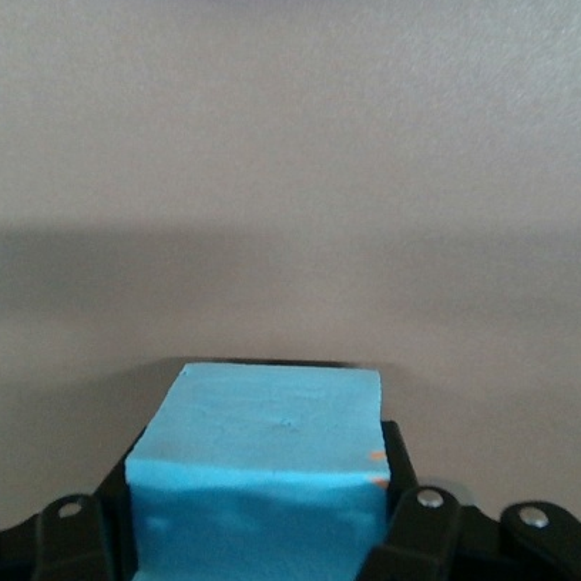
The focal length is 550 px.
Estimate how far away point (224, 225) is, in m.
0.179
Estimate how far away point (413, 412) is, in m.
0.191
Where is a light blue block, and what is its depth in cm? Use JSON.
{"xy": [257, 469], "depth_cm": 11.8}
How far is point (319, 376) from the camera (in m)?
0.163
